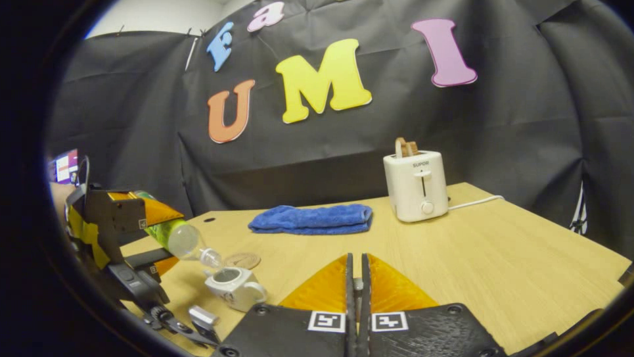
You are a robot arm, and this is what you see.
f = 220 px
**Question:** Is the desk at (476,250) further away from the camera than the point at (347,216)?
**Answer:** no

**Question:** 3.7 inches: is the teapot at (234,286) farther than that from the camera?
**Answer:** yes

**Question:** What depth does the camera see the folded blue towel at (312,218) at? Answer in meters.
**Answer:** 0.511 meters or so.

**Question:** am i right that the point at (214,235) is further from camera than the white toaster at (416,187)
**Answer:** yes

